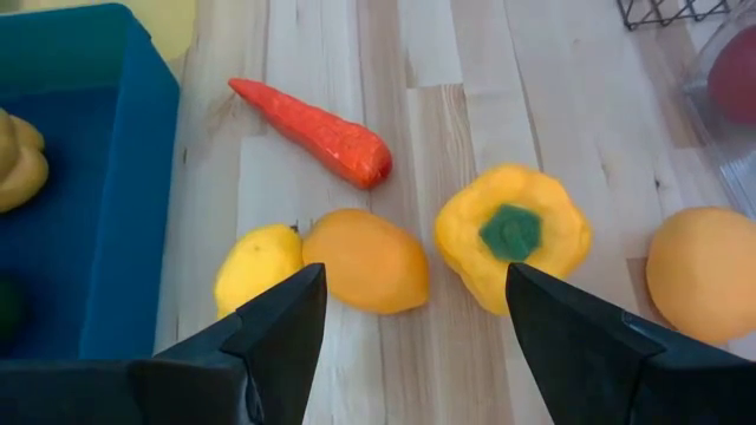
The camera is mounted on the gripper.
1. Is it wrong to say that the orange fruit at x=367, y=260 sits left of the yellow pepper at x=514, y=231 from the camera's point of view?
No.
2. To slide the yellow pepper at x=514, y=231 toward the centre of the photo, which side of it should you push on, right or left?
Right.
3. To back off from the yellow lemon, should the gripper head right or left in the camera's view?
Right.
